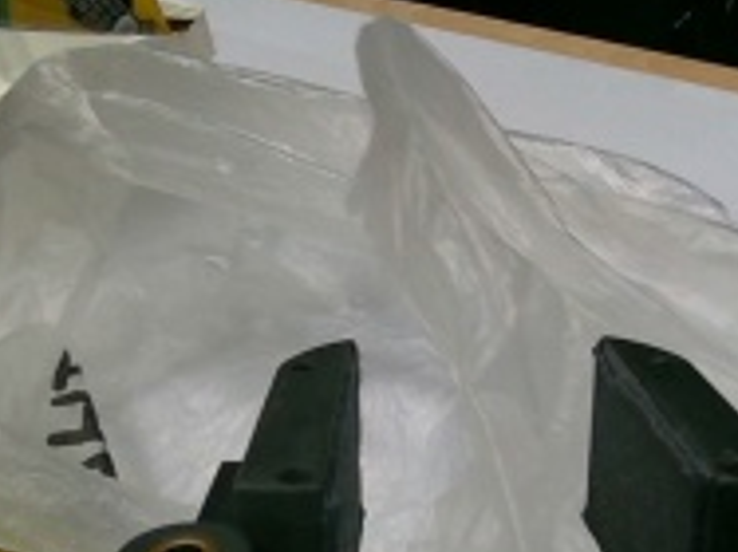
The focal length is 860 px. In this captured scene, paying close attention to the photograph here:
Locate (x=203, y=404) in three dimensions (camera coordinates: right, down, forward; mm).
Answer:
(-59, 46, 305)

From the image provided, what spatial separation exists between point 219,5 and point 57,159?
490mm

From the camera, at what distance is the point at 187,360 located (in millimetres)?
315

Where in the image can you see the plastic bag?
(163, 274)

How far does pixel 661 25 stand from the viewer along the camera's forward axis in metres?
1.728

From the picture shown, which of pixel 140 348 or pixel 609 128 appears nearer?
pixel 140 348

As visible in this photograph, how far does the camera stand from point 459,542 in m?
0.237

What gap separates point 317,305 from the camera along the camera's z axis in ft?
1.045

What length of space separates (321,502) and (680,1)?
1915mm

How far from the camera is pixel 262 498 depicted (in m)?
0.071

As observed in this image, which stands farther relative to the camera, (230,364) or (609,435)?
(230,364)

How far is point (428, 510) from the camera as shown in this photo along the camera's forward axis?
256 mm

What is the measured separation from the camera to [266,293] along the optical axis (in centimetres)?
31.6

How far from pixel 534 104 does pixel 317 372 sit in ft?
1.322

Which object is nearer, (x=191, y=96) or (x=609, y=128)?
(x=191, y=96)

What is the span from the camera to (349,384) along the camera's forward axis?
0.303ft

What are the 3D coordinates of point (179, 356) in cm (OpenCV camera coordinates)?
(-6.9, 3.0, 31.4)

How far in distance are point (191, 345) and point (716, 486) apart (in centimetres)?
26.4
